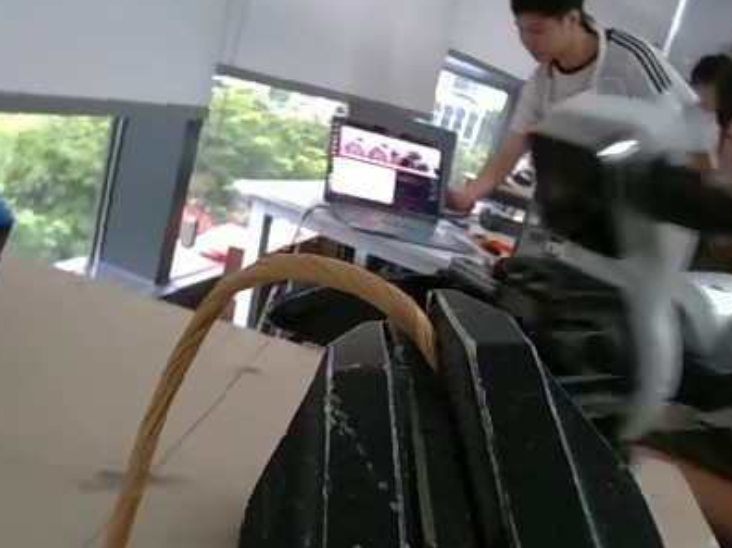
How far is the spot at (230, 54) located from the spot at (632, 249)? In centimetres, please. Approx. 137.7 cm.
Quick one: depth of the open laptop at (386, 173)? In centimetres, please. Approx. 166.0 cm.
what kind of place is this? an indoor workspace with big windows
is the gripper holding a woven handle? yes, it has a tan woven handle between its jaws.
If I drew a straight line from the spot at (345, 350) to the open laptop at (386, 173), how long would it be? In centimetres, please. Approx. 159.9 cm.
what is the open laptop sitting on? a white table
